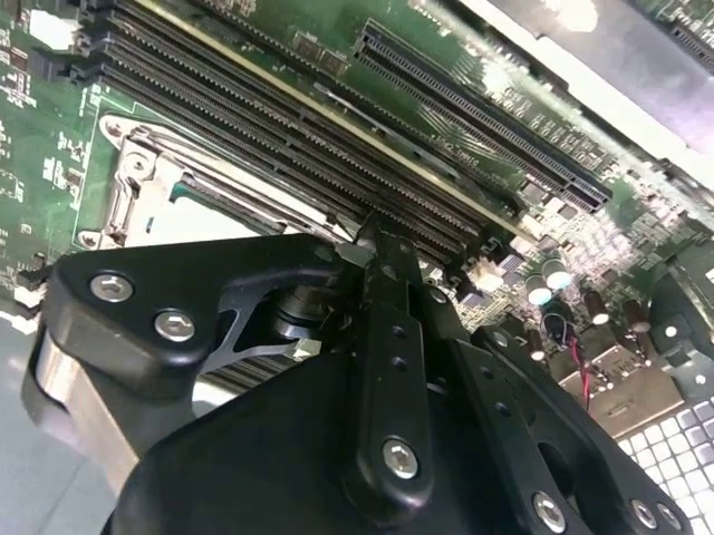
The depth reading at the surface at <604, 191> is 5.3 inches.
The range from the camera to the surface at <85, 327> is 2.6 inches.
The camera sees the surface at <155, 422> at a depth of 2.5 inches.
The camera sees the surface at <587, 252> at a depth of 6.3 inches.
